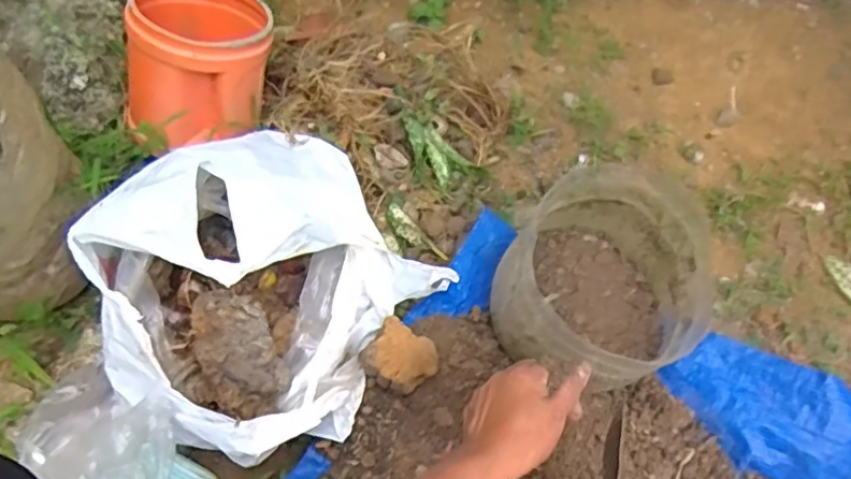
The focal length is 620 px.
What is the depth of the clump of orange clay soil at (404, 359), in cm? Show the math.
Edge pixels: (377, 333), (434, 374)
True size ~ 7.3 cm
Size in the image = sqrt((434 - 377)**2 + (374 - 333)**2) = 70 px
Depth = focal length * true size / size in the image = 620 * 7.3 / 70 = 64.7 cm
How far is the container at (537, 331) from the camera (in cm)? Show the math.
Edge pixels: (601, 163), (601, 391)
True size ~ 22.6 cm
Size in the image = 391 - 163 = 228 px
Depth = focal length * true size / size in the image = 620 * 22.6 / 228 = 61.5 cm
